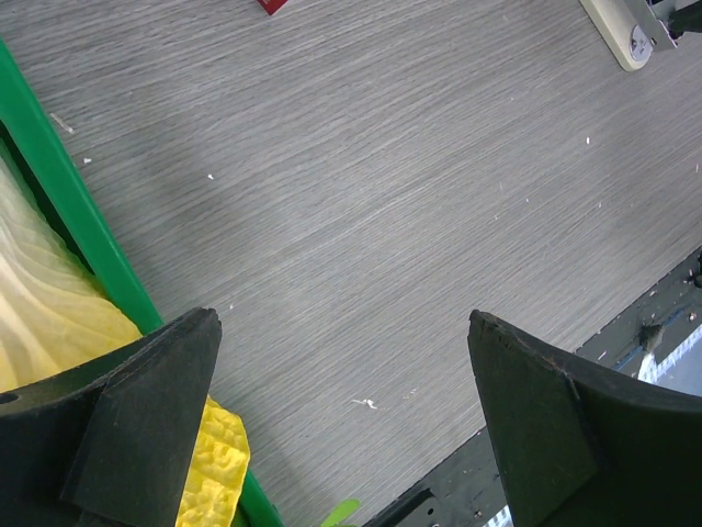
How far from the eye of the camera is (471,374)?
1.157 ft

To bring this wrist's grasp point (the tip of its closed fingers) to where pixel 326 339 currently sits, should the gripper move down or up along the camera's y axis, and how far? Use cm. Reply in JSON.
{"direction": "down", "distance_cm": 3.0}

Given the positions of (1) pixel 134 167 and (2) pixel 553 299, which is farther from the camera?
(2) pixel 553 299

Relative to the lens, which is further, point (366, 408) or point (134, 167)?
point (366, 408)

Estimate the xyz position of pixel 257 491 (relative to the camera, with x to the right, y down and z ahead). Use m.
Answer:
(-0.047, 0.111, 0.210)

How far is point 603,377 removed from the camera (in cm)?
8.7

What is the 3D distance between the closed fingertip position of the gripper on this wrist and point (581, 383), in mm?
82

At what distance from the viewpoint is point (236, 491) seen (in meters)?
0.152

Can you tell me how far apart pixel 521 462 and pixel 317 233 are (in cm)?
18.2

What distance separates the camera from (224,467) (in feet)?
0.508

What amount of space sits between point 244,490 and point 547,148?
31.5cm

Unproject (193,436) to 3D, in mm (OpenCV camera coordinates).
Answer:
(-46, 50, 125)

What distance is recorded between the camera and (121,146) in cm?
20.3

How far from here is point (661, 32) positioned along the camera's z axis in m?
0.322

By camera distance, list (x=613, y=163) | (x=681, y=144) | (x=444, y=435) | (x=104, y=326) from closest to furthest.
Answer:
(x=104, y=326) → (x=444, y=435) → (x=613, y=163) → (x=681, y=144)

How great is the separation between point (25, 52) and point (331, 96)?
0.467 ft

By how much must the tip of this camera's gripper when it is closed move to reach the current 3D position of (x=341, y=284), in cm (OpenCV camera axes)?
(-0.3, -0.6, 12.8)

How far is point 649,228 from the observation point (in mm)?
429

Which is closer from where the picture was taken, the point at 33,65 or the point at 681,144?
the point at 33,65

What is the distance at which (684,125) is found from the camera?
1.366 feet

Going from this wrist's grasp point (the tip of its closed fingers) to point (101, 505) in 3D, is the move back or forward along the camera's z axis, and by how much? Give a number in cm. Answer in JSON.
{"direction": "back", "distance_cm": 7.1}

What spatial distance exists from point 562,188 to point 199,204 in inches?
11.27

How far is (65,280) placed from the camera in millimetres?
154

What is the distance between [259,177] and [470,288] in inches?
7.15

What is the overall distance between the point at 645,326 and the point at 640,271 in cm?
7.3

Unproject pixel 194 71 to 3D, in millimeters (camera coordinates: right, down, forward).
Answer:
(-78, -96, 211)

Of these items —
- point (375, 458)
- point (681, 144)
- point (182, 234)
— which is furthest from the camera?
point (681, 144)
